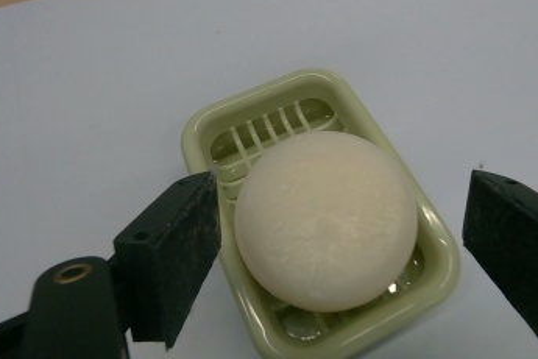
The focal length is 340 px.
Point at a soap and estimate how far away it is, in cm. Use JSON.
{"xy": [326, 214], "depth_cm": 11.4}
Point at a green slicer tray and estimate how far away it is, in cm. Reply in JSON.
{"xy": [307, 102], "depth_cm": 17.6}
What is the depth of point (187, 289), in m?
0.08
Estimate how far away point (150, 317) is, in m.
0.07
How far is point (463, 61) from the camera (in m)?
0.21
